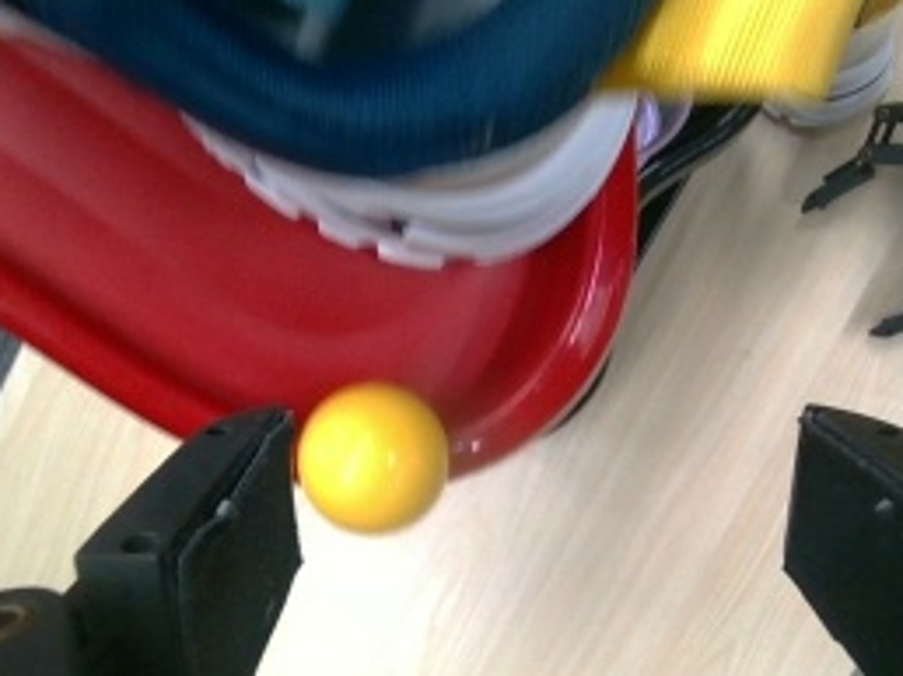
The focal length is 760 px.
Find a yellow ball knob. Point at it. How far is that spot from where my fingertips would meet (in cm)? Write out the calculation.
Where the fingertips would meet: pixel (534, 457), depth ≈ 11.4 cm
Yellow ball knob: pixel (372, 457), depth ≈ 15.1 cm
Ahead = object depth - fingertip depth = 15.1 - 11.4 = 3.7 cm
Right of the fingertips ≈ -2.9 cm
Down from the fingertips ≈ 0.2 cm
Total distance = sqrt(ahead^2 + right^2 + down^2) = sqrt(3.7^2 + (-2.9)^2 + 0.2^2) = 4.7 cm
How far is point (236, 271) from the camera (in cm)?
17.8
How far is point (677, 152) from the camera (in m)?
0.370
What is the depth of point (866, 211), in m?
0.464
